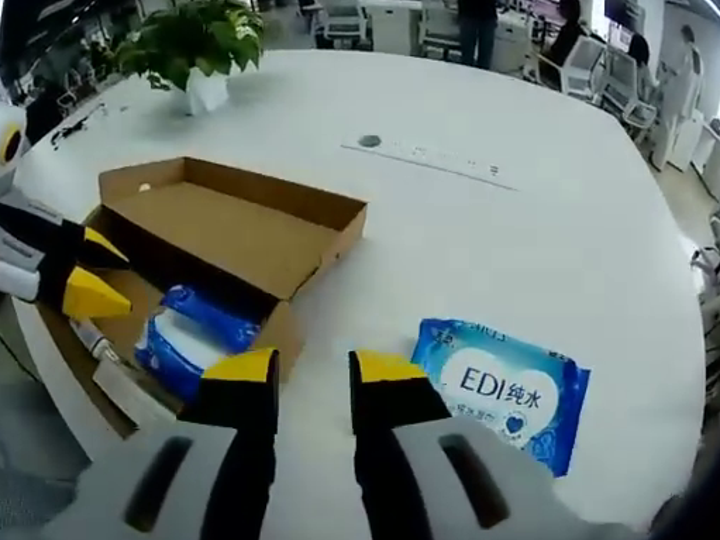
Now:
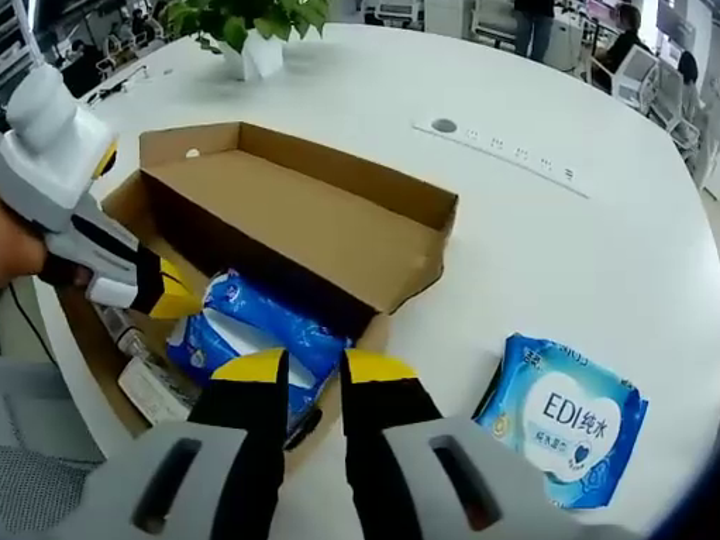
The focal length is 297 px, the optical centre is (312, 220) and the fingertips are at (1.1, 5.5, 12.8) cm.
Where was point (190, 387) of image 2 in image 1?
[154, 384]
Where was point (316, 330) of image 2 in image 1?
[250, 329]
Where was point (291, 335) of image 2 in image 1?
[232, 334]
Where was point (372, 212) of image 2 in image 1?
[291, 223]
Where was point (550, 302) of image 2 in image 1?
[468, 287]
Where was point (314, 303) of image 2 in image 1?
[244, 304]
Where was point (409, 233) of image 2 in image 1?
[321, 238]
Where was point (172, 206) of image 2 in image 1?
[129, 234]
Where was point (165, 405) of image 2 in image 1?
[140, 401]
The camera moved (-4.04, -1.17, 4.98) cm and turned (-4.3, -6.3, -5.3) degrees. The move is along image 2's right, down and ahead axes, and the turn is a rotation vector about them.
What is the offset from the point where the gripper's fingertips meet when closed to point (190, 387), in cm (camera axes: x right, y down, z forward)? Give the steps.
Same point in image 1: (154, 384)
Lens distortion: too large to triangulate
Depth: about 20.3 cm
Right of the camera: about -10.0 cm
Down from the camera: about 13.8 cm
Offset = (right, down, depth) - fingertips = (-10.0, 13.8, 20.3) - (1.1, 5.5, 12.8) = (-11.1, 8.3, 7.5) cm
Between the fingers? no
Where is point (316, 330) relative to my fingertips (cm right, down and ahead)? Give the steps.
Same point in image 1: (250, 329)
Lens distortion: too large to triangulate
Depth: about 18.8 cm
Right of the camera: about 0.3 cm
Down from the camera: about 7.3 cm
Offset = (right, down, depth) - fingertips = (0.3, 7.3, 18.8) - (1.1, 5.5, 12.8) = (-0.8, 1.8, 6.0) cm
Between the fingers? no
